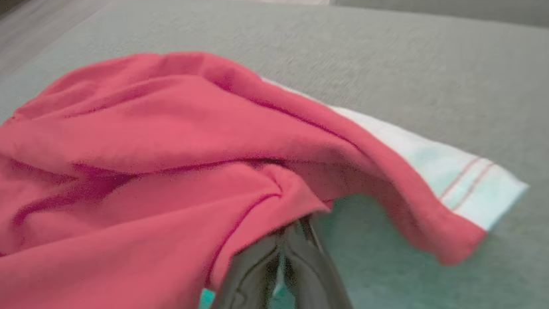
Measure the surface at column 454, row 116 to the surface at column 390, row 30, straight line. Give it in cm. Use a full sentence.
From the surface at column 454, row 116 to the surface at column 390, row 30 it is 10.8 centimetres.
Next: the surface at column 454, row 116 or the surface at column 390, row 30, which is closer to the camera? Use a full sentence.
Weighing the surface at column 454, row 116 against the surface at column 390, row 30 for camera distance, the nearer is the surface at column 454, row 116.
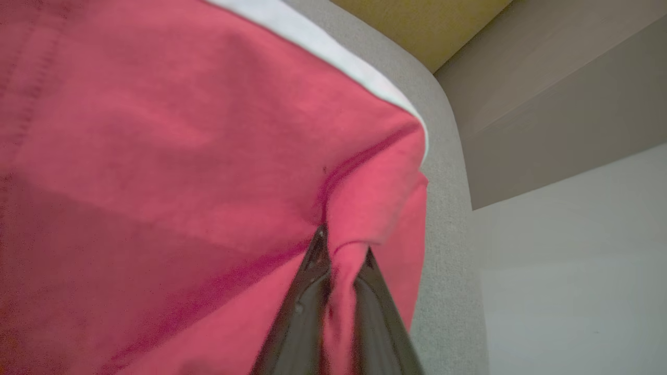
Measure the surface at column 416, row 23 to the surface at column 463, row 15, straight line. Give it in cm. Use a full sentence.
From the surface at column 416, row 23 to the surface at column 463, row 15 it is 7.0 centimetres.
